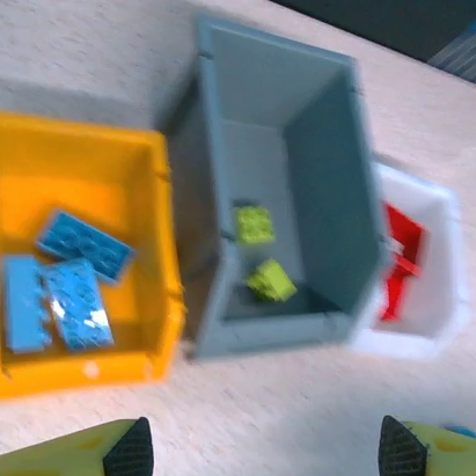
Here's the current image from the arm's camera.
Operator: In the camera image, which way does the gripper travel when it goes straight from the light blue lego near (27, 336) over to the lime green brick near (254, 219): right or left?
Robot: right
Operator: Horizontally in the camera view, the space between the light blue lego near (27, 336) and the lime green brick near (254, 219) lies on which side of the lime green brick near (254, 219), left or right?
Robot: left
